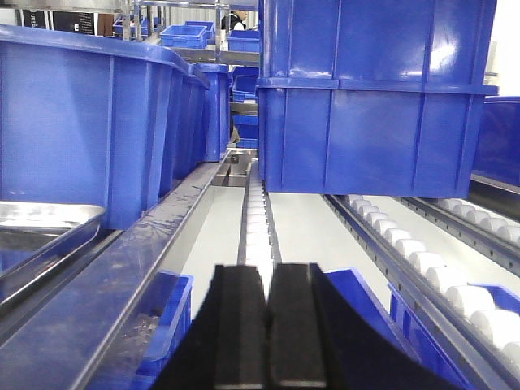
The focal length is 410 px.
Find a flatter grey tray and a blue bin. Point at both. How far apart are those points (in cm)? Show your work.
Flatter grey tray: pixel (41, 233), depth ≈ 33.5 cm
Blue bin: pixel (84, 134), depth ≈ 36.4 cm
Difference across the image ≈ 8.7 cm
Depth difference = 36.4 - 33.5 = 2.9 cm
Straight-line distance = √(difference across the image² + depth difference²) = √(8.7² + 2.9²) = 9.2 cm
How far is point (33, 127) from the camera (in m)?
0.361
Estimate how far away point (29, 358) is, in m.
0.172
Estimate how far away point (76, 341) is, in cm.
18.5
